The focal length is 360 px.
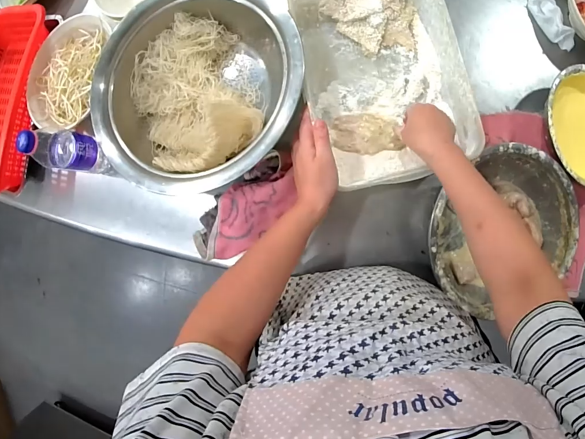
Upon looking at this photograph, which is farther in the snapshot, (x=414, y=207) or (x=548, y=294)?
(x=414, y=207)

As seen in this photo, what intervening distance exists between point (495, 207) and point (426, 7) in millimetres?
379

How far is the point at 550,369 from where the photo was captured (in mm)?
223

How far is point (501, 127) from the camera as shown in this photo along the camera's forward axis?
1.812 feet

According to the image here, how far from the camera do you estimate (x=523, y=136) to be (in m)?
0.542

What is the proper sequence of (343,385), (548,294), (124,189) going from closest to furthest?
(343,385) → (548,294) → (124,189)

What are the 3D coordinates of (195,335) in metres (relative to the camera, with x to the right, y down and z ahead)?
(-0.104, 0.121, 0.349)

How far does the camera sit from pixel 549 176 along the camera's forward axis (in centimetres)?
47.5

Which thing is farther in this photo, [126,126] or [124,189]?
[124,189]

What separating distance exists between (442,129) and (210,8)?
42.7 cm

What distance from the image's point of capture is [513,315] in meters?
0.314

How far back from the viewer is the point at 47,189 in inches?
25.16

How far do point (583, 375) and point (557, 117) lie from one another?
533mm

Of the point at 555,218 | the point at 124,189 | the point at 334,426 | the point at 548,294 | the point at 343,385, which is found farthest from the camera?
the point at 124,189

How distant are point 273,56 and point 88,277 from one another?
1413 mm

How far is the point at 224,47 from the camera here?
21.95 inches

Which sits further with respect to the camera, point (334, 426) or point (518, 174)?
point (518, 174)

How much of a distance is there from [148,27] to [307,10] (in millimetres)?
281

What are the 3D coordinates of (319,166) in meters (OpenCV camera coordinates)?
(0.034, -0.067, 0.452)

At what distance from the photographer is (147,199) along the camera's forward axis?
60.7 centimetres

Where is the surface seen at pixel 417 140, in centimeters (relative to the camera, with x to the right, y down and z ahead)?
(16.6, -10.6, 44.6)

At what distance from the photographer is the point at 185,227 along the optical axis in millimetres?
620

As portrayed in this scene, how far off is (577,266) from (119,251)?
1.586 metres
